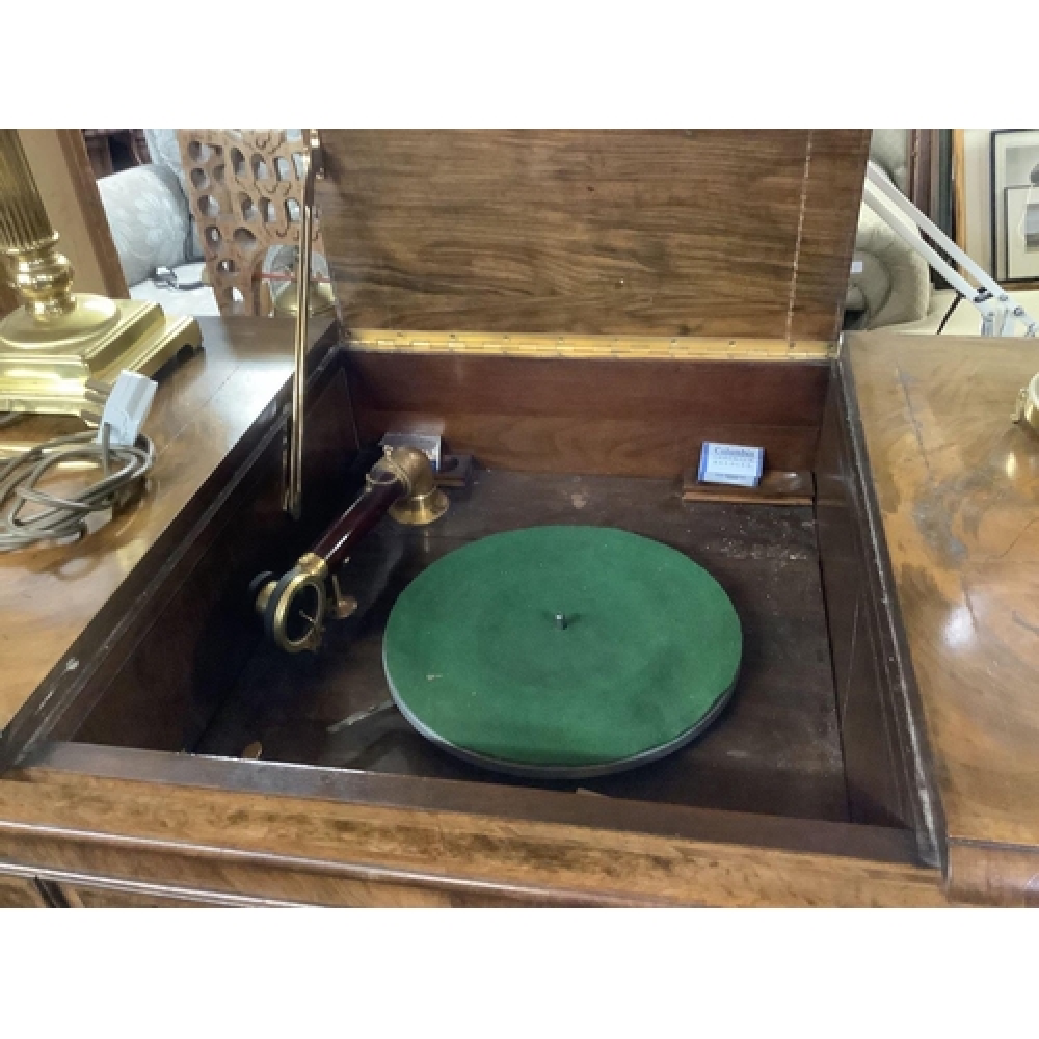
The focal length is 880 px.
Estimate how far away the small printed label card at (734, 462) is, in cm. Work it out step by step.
Edges: (699, 461), (763, 468)
Physical size ≈ 9.2 cm
Size in the image = √((763 − 699)² + (468 − 461)²) = 64 px
Depth = focal length × physical size / size in the image = 880 × 9.2 / 64 = 126.5 cm
